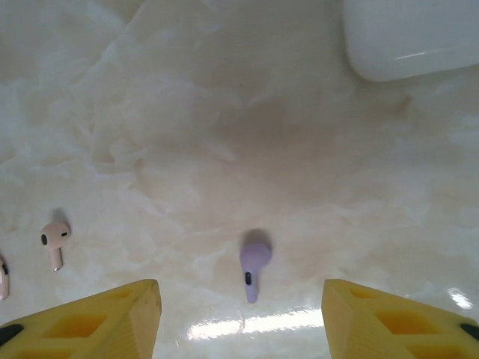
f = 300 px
(1) Do I correct left or right to get aligned with the earbud @ (55, 233)?
Solution: Left.
(2) How far forward until the jaws are level with the earbud @ (55, 233), in centimeters?
Solution: Around 7.2 cm.
